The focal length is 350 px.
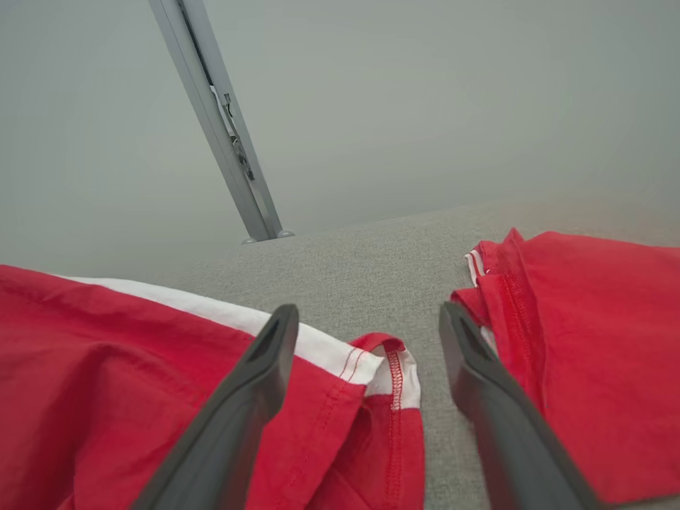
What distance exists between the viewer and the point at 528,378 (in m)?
0.166

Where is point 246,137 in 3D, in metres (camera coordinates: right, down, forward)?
(-0.169, -0.211, 0.661)

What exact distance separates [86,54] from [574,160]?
0.846m

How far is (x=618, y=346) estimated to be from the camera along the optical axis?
166 mm

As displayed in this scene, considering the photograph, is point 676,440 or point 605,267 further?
point 605,267

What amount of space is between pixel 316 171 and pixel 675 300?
1.912 ft

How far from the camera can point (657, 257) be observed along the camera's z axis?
205 millimetres

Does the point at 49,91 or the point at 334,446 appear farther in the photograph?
the point at 49,91

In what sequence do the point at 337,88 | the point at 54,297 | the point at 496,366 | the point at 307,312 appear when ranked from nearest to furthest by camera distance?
the point at 496,366
the point at 54,297
the point at 307,312
the point at 337,88

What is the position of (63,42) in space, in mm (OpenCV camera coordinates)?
(-439, -337, 591)

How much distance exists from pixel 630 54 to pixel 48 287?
0.773 m

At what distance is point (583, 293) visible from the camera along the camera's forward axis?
20.0 cm

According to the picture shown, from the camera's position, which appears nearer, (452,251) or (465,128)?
(452,251)

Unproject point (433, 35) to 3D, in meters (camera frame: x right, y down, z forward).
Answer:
(0.142, -0.336, 0.549)

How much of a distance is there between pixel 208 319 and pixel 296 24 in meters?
0.532

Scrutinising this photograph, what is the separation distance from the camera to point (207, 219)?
0.744 metres

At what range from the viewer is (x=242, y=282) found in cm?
34.7

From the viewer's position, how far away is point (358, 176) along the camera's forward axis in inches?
26.77

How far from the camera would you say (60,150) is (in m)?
0.687

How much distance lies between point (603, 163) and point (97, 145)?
925 millimetres

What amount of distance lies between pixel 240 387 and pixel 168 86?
674mm

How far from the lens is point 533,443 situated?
0.192ft

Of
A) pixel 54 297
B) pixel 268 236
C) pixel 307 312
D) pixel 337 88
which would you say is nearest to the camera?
pixel 54 297
